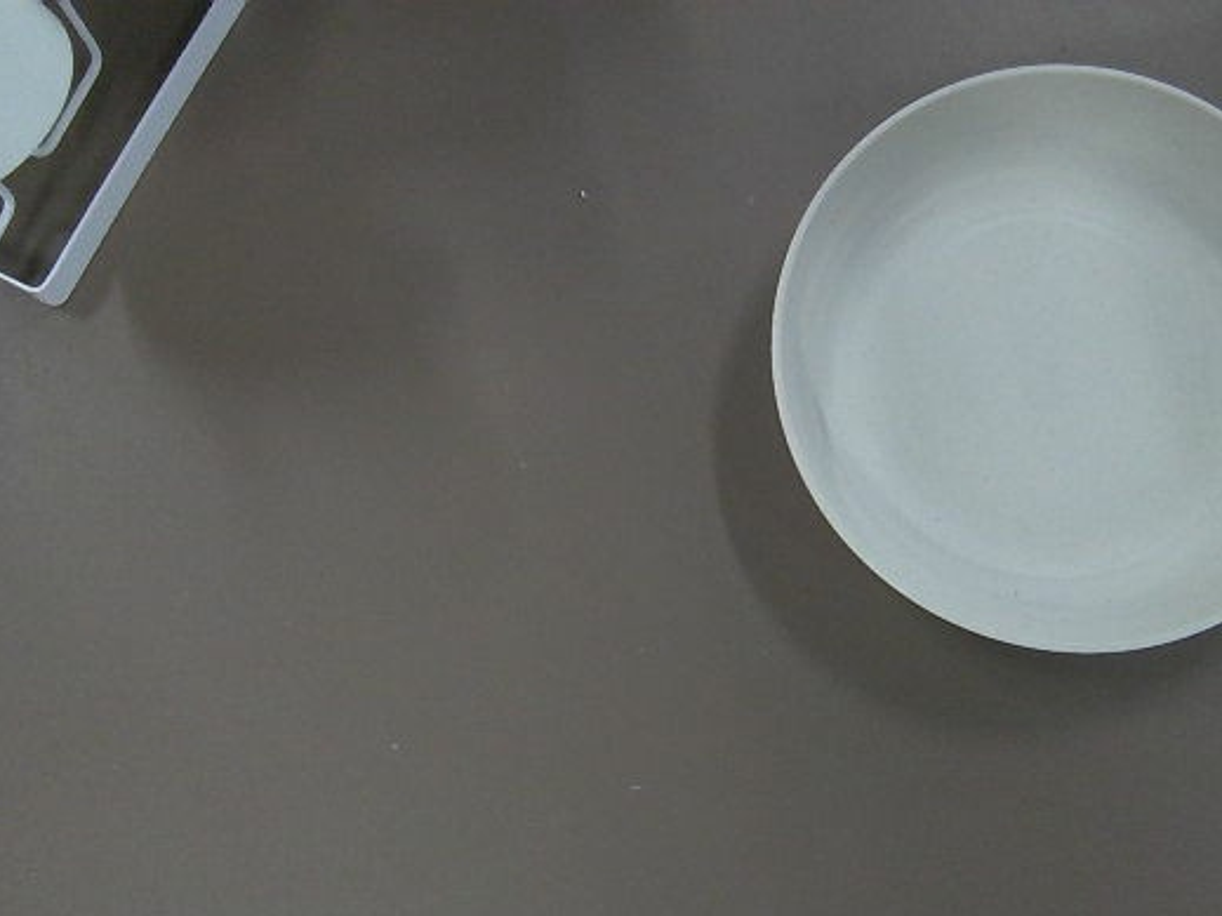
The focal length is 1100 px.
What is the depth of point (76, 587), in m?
0.372
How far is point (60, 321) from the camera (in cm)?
38.2
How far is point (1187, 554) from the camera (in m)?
0.375
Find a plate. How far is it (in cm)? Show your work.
Location: (1074, 359)
Edge pixels: (1073, 67), (1073, 651)
Size in the image = 651 - 67 = 584 px
Physical size ≈ 20.1 cm
Depth = focal length × physical size / size in the image = 1100 × 20.1 / 584 = 37.9 cm
